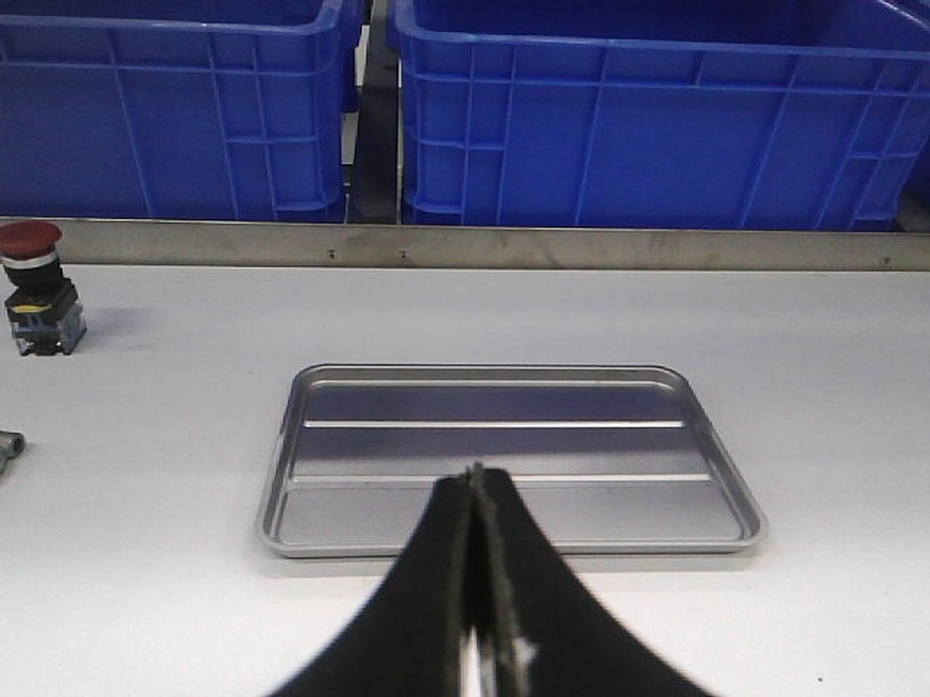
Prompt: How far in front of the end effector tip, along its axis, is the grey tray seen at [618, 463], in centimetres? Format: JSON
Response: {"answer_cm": 23.4}

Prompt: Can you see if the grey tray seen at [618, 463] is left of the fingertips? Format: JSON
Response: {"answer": false}

